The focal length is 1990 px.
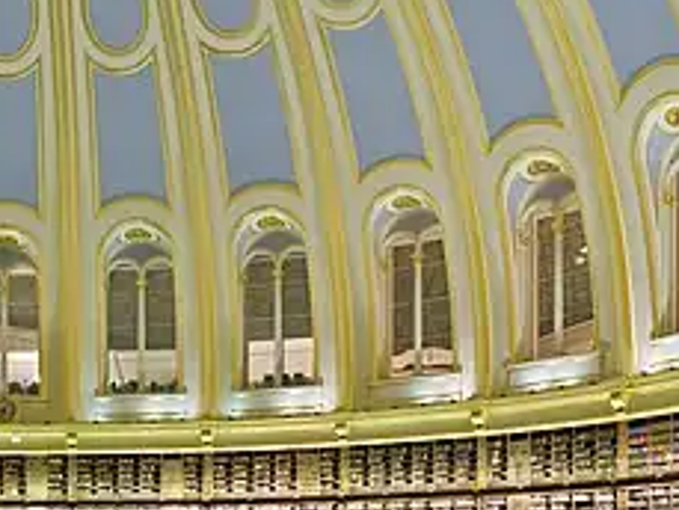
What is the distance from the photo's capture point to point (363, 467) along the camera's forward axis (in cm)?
3152

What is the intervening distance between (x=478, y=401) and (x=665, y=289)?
3283mm

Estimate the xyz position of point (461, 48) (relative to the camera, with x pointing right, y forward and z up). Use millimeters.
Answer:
(1656, 28849, 2890)

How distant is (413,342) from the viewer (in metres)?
31.9

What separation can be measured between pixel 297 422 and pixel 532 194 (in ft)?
16.5

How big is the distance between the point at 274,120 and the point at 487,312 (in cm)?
442

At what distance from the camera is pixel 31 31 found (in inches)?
1194

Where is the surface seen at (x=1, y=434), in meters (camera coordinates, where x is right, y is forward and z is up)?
(-5.45, 31.98, -2.91)

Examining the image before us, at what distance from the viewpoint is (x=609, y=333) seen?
29.2m

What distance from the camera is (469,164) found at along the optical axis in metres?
29.9

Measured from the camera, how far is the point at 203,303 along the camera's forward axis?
32273 mm

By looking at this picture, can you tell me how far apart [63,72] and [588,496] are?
1008cm

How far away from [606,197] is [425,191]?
331 cm

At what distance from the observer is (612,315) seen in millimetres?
29070

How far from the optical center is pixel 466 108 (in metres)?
29.4

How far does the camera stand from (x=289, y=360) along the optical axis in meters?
32.8

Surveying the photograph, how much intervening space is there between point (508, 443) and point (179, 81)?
7389mm

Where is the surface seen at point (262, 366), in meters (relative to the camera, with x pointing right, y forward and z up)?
(-1.26, 32.84, -1.82)
